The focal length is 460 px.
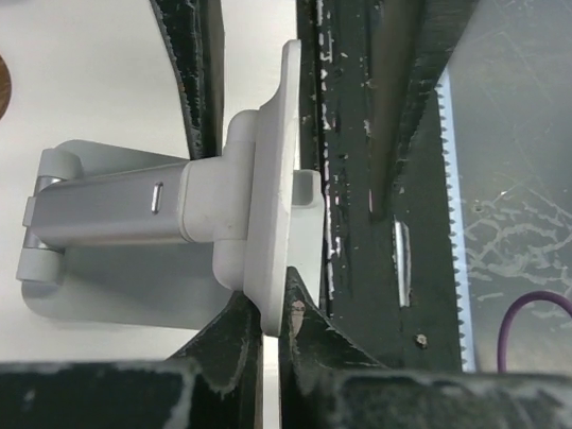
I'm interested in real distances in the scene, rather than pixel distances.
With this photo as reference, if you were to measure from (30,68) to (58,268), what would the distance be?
271 mm

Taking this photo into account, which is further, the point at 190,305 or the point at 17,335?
the point at 17,335

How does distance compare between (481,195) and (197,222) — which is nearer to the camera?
(197,222)

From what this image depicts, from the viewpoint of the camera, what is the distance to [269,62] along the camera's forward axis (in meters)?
0.40

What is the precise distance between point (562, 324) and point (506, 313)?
2.33 inches

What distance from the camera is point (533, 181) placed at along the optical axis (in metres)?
0.44

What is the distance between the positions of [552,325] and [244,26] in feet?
1.25

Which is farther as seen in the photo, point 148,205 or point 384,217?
point 384,217

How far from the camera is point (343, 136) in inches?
15.84

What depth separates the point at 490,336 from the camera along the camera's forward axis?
0.40m

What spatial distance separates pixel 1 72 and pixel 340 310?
31.8 centimetres

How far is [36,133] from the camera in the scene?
34.3 centimetres

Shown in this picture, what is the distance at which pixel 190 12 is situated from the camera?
4.21 inches

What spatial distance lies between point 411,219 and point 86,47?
0.30m

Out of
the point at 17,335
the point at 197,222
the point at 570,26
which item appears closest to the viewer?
the point at 197,222

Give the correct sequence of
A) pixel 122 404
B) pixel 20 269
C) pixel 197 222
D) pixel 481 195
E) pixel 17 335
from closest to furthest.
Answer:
pixel 122 404, pixel 197 222, pixel 20 269, pixel 17 335, pixel 481 195

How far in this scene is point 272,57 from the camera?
0.40 meters

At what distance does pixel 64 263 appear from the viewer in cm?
15.1

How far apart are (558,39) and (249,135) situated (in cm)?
49.8

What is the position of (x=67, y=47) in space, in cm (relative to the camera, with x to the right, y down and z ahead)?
(-17.4, -13.3, 36.1)

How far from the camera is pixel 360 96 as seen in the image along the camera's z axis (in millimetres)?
415

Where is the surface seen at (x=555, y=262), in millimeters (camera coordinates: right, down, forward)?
(249, 45, 425)

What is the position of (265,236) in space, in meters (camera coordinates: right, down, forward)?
(-0.004, 0.005, 0.100)
